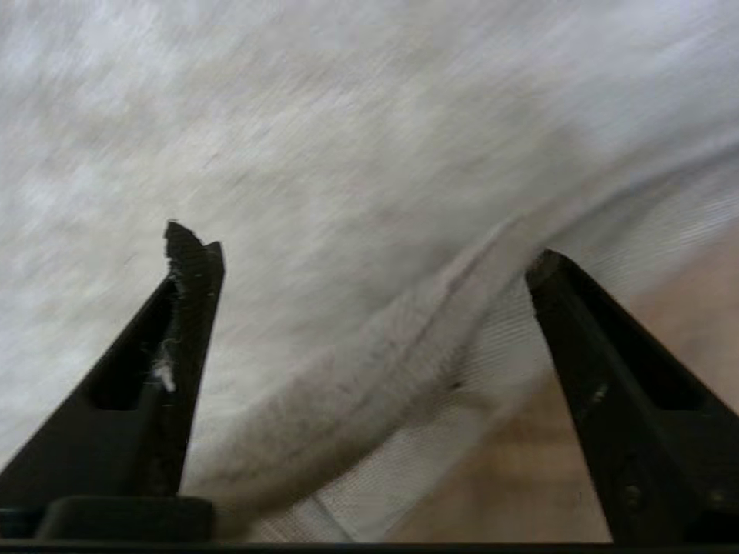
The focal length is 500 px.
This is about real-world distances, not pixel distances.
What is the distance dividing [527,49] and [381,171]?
0.316 feet

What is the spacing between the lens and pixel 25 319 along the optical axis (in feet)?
1.17

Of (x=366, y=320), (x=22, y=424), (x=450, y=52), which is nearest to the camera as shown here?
(x=450, y=52)

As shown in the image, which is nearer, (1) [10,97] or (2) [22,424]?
(1) [10,97]

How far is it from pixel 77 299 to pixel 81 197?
79 mm

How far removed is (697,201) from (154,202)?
1.079ft

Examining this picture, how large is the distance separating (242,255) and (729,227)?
0.977 ft

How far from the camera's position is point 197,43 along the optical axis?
269mm

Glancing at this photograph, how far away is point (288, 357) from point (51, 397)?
0.687ft

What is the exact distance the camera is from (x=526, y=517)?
403mm

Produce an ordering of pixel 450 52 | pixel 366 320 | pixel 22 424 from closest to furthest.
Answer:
pixel 450 52 < pixel 366 320 < pixel 22 424

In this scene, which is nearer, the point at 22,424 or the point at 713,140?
the point at 713,140

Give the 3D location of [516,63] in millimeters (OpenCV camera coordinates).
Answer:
(75, -110, 265)

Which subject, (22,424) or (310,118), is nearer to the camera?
(310,118)

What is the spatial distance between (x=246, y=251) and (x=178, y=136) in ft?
0.26

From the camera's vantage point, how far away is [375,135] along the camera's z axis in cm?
28.0

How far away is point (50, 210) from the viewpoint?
318mm

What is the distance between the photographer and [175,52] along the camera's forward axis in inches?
10.69

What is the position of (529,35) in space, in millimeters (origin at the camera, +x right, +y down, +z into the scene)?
(81, -123, 262)

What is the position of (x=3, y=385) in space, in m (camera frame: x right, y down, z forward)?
(-0.300, 0.089, 0.388)

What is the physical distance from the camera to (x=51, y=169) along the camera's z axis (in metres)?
0.31

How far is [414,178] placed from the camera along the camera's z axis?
0.29 m

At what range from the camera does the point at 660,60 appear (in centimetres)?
26.9
